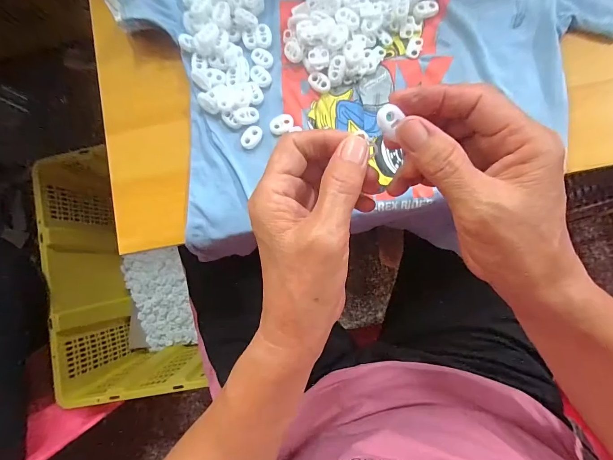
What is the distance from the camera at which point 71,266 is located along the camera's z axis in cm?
68.9

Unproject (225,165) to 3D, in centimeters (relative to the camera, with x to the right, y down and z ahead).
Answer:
(-7.7, -6.1, 31.8)

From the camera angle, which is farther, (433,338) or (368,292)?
(368,292)

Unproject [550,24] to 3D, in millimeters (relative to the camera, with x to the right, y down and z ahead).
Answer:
(210, -177, 291)

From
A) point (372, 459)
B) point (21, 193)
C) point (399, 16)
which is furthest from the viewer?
point (21, 193)

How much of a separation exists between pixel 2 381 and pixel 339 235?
783 mm

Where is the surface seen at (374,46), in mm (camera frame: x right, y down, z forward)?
(63, -167, 309)

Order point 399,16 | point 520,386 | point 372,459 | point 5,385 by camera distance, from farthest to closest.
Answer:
point 5,385 > point 520,386 > point 399,16 > point 372,459

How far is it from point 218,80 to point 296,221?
0.665 feet

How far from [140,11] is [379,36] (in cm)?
22.4

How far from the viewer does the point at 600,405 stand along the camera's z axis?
9.14 inches

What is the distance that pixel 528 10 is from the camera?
0.977ft

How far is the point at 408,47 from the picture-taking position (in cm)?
30.8

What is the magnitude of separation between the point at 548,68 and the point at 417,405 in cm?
31.8

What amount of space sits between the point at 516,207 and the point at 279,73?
0.240 m

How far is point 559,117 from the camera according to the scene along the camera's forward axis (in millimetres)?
287

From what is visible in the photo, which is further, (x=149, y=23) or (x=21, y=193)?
(x=21, y=193)

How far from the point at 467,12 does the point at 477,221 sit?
9.43 inches

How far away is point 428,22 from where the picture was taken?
1.010 feet

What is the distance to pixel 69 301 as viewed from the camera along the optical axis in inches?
26.40

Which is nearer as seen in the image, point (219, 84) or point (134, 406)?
point (219, 84)

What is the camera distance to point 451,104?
0.183 metres

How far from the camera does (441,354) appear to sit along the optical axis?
0.398m
